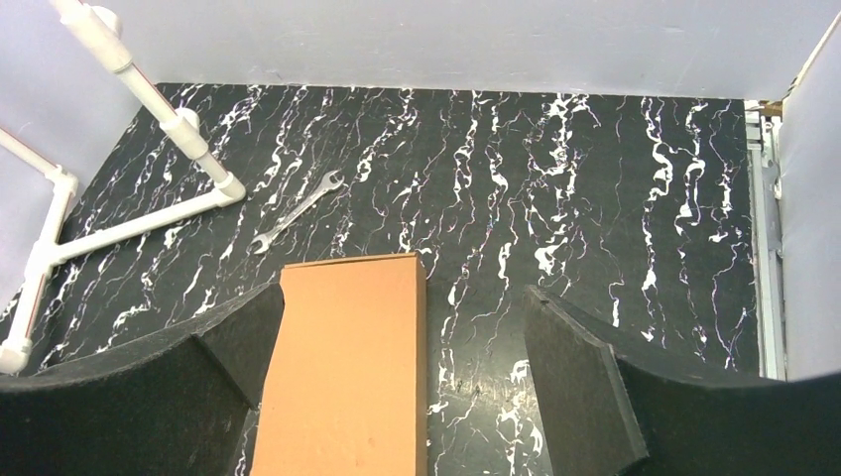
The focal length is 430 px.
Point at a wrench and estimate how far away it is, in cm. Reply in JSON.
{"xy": [331, 182], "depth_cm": 69.7}
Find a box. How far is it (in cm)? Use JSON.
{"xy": [342, 414], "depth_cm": 46.6}
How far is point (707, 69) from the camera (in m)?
0.588
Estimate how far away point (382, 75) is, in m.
0.758
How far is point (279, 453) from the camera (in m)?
0.460
